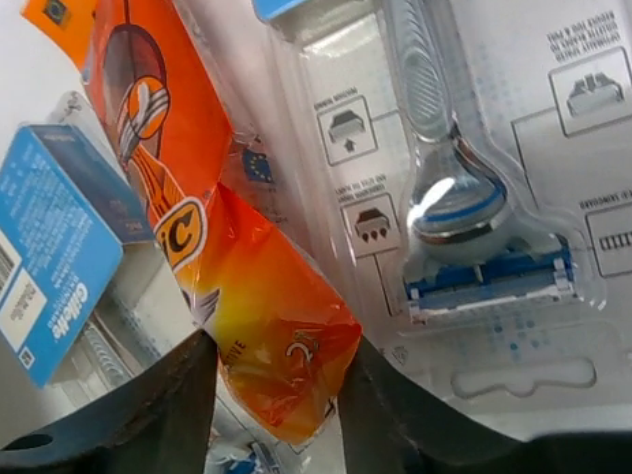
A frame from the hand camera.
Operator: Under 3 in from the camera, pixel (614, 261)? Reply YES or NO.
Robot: NO
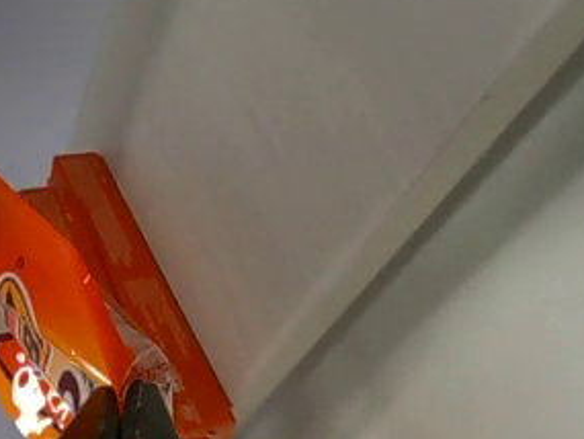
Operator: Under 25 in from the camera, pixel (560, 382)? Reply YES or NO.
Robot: YES
